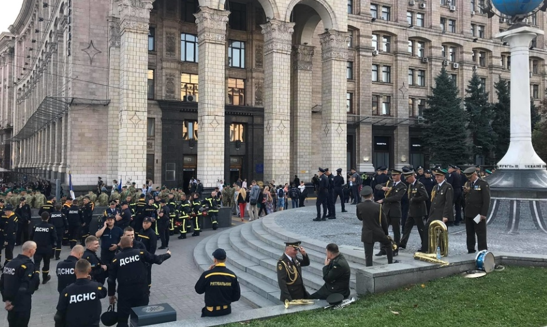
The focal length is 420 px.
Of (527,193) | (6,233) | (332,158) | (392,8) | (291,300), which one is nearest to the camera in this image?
(291,300)

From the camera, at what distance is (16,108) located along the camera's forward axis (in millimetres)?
68688

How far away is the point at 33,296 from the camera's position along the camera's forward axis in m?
9.36

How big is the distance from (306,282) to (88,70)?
2487cm

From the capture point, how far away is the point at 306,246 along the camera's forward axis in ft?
35.4

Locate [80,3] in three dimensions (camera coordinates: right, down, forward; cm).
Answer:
(-1281, -1061, 2788)

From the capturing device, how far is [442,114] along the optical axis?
39.2m

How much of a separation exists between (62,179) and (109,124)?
721 centimetres

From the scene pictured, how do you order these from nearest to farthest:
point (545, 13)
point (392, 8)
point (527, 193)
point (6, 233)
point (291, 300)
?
point (291, 300) → point (6, 233) → point (527, 193) → point (392, 8) → point (545, 13)

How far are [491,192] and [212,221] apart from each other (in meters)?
11.3

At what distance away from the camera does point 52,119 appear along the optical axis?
3791 cm

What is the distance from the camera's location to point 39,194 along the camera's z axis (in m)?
18.9

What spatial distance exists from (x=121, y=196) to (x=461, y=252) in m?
16.3

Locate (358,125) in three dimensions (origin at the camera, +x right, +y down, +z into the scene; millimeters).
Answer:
(8221, -3687, 40656)

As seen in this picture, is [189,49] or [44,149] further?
[44,149]

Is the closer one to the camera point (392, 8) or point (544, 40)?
point (392, 8)

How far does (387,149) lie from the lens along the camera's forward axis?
142 feet

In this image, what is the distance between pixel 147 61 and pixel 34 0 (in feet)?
116

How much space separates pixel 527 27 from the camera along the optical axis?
15516 mm

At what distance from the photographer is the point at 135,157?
2536 cm

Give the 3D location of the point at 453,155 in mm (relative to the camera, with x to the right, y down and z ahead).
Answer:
(16807, -700, 39250)

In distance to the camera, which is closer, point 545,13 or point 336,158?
point 336,158

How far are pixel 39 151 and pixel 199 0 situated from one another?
31.1 m
